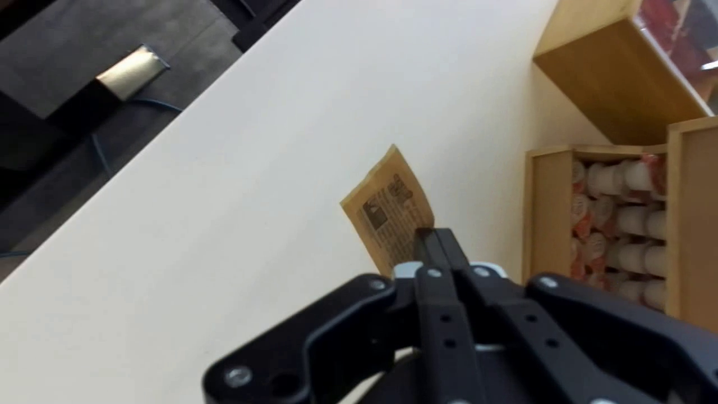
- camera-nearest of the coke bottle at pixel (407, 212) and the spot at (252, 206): can't see any coke bottle
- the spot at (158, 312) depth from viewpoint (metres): 0.278
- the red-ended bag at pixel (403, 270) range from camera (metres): red-ended bag not visible
